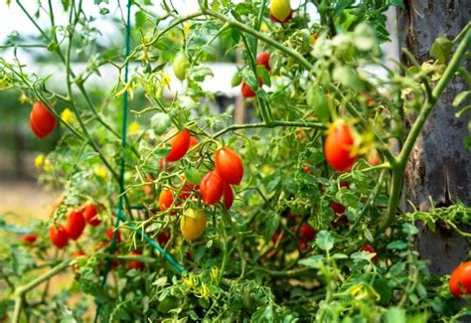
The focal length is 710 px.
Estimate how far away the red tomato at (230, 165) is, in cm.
84.1
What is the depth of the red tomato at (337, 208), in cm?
108.5
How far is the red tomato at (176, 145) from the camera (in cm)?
88.1
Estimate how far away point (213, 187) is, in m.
0.863
